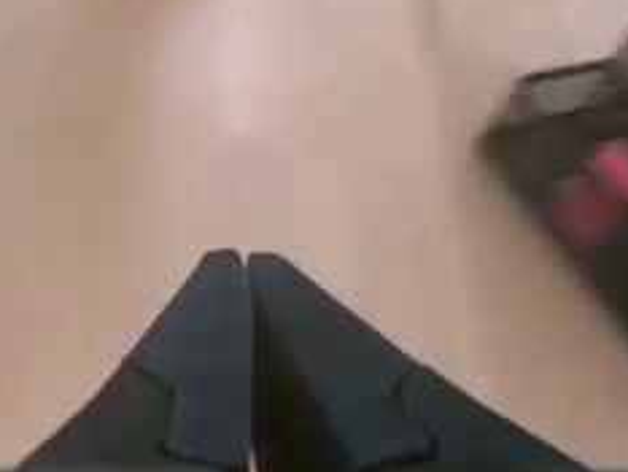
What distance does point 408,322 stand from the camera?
31.7cm

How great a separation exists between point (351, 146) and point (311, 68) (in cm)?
4.5

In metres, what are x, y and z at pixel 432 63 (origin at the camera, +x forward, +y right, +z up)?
(0.409, 0.052, 0.079)

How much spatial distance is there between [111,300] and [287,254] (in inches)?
2.63

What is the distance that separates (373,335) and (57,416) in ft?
0.632

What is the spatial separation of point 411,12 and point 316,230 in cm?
15.3

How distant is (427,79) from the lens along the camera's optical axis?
40.1cm

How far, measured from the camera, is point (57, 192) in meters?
0.301

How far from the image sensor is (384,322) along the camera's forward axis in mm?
314

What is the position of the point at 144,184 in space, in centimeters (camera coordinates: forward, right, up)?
(31.6, -6.2, 1.9)

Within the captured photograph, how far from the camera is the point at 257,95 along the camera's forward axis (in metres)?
0.362

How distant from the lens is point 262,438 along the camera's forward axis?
9.1 centimetres

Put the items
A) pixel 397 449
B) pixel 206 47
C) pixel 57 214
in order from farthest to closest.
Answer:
pixel 206 47 → pixel 57 214 → pixel 397 449

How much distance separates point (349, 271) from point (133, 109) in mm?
103

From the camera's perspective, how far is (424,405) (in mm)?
72

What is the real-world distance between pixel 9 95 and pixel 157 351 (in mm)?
271

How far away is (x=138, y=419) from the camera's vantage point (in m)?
0.066

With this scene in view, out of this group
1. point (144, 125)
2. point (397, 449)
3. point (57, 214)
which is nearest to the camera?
point (397, 449)

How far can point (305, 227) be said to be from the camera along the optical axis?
0.328 metres

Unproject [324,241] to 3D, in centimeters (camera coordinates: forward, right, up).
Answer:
(32.7, 0.3, -0.1)

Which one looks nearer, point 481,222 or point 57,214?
point 57,214
